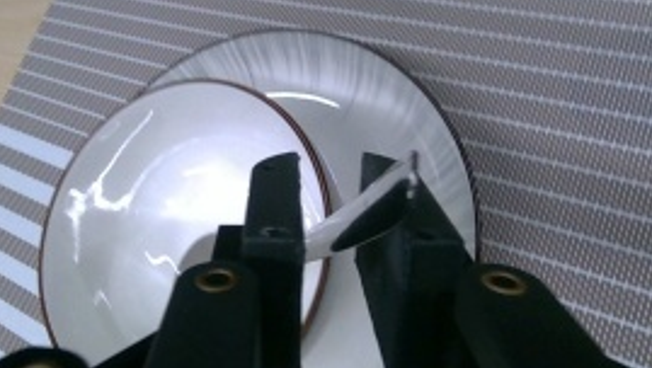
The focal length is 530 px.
Input: What distance separates the spot at pixel (275, 127) from the camera?
Output: 18 centimetres
Input: Camera distance of the spot at pixel (129, 131)?
Output: 20 centimetres
Input: Give the depth of the spot at pixel (277, 83) relative to the camera.
Output: 25 centimetres
Input: At what distance from the camera does the spot at pixel (296, 112) appear?
Output: 25 centimetres
Input: The spot at pixel (71, 289) — depth?
Output: 19 centimetres
Input: In this image, is the spot at pixel (461, 228) over 45 centimetres away from the camera?
Output: no
Input: Under 30 centimetres from the camera, the spot at pixel (597, 274)?
Output: yes
